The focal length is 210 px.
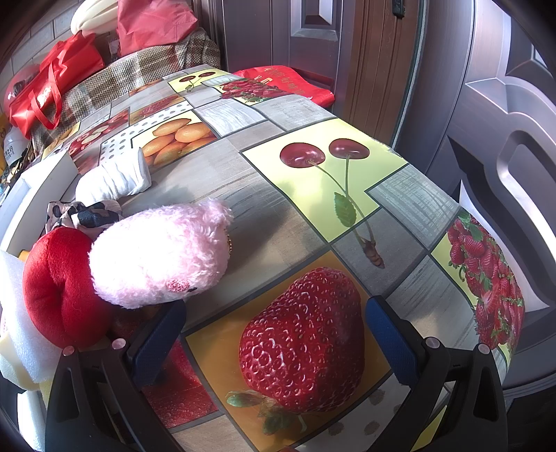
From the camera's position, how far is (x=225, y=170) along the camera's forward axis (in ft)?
0.569

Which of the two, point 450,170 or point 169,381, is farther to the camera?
point 450,170

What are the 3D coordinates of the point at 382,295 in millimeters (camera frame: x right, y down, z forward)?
(62, 34, 110)

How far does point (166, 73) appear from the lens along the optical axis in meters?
0.455

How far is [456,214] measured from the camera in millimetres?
134

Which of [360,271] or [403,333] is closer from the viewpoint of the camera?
[403,333]

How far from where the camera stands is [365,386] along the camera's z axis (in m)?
0.084

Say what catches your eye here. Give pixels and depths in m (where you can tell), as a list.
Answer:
- red plush (59, 289)
- fruit-print tablecloth (313, 195): 0.152 m
- rolled white cloth (115, 181): 0.138 m
- leopard-print scrunchie (83, 214)
- pink plush (160, 250): 0.071 m

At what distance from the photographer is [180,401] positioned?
8.0cm

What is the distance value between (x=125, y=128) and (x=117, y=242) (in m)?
0.314

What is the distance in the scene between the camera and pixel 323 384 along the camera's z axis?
8.7 centimetres

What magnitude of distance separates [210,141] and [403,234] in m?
0.197

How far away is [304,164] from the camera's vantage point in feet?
0.563

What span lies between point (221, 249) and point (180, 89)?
41.4cm

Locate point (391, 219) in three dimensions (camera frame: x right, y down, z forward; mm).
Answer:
(83, -12, 137)

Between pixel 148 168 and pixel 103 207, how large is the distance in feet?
0.336

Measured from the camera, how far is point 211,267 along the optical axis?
8.0 centimetres

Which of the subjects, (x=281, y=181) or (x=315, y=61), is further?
(x=315, y=61)
